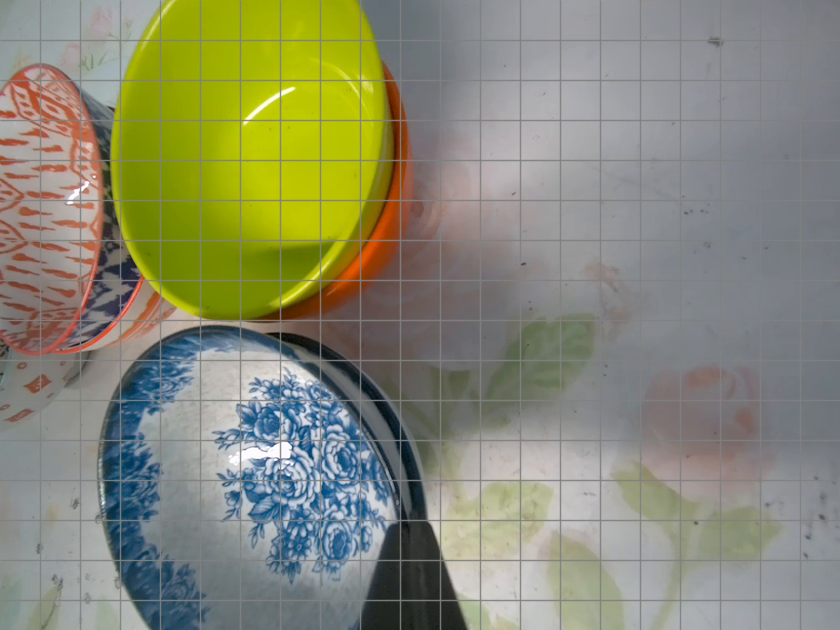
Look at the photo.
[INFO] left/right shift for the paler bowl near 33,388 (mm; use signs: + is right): -212
